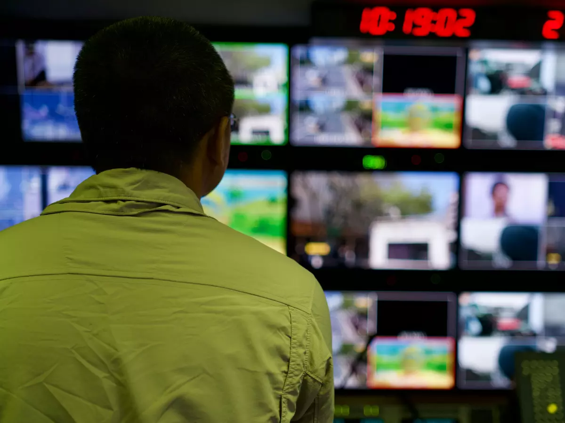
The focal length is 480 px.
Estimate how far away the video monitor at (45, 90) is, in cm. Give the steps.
Edge pixels: (49, 40), (49, 141)
Real size ≈ 38.4 cm
Size in the image = 141 - 40 = 101 px
Distance = focal length × real size / size in the image = 480 × 38.4 / 101 = 182.5 cm
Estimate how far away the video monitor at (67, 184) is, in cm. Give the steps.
Edge pixels: (46, 174), (94, 174)
Real size ≈ 18.3 cm
Size in the image = 94 - 46 = 48 px
Distance = focal length × real size / size in the image = 480 × 18.3 / 48 = 183.0 cm
